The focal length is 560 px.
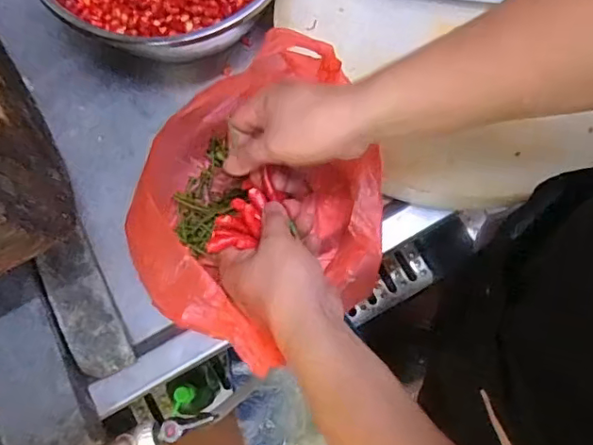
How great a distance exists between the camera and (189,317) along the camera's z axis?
367 mm

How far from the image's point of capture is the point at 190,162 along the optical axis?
1.927 feet

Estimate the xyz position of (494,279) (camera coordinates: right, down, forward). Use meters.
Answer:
(0.171, 0.049, 0.487)

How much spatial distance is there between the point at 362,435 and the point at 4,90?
1.440 ft

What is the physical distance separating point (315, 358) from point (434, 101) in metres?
0.197

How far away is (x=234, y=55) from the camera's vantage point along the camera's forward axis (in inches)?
25.00

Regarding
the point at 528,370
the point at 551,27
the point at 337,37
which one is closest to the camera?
the point at 551,27

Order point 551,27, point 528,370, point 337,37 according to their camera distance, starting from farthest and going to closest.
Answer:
point 337,37, point 528,370, point 551,27

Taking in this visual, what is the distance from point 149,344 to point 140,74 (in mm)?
292

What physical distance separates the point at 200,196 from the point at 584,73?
375mm

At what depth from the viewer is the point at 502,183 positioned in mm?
529

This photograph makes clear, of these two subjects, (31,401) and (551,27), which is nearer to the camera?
(551,27)

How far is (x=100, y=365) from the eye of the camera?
0.520 meters

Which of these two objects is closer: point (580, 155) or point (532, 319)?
point (532, 319)

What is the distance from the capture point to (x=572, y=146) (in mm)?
530

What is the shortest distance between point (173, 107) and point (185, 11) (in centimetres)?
10.3

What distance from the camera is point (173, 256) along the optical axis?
1.283ft

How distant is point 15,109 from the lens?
0.521 metres

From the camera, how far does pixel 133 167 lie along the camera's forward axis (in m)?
0.601

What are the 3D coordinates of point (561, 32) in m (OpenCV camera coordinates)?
(0.164, -0.118, 0.350)

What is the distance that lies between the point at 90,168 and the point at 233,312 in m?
0.309

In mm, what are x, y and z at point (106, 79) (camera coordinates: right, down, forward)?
(-212, -159, 621)
